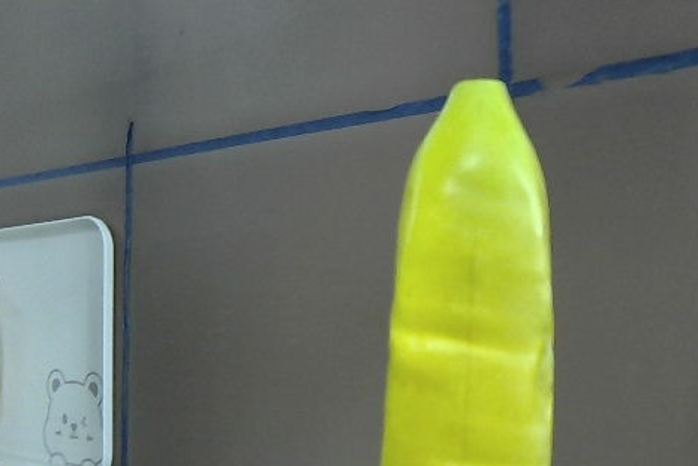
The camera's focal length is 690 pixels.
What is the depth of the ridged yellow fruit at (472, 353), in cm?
12.4
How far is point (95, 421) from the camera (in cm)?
67.9
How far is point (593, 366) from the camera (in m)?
0.408
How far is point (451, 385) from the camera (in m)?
0.122
